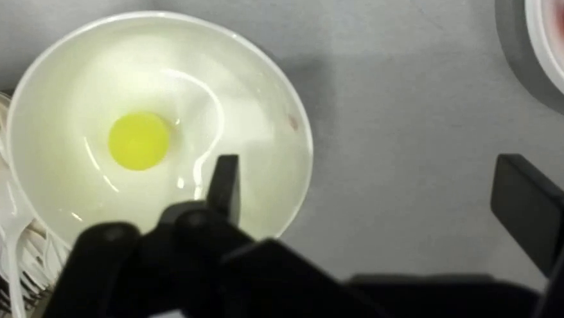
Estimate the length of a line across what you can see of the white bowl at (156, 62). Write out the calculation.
Physical span ≈ 17.2 cm
Edge pixels: (8, 131), (307, 121)
Span in pixels = √((307 − 8)² + (131 − 121)²) = 299 px
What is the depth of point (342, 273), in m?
0.414
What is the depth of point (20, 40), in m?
0.321
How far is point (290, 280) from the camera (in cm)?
8.7
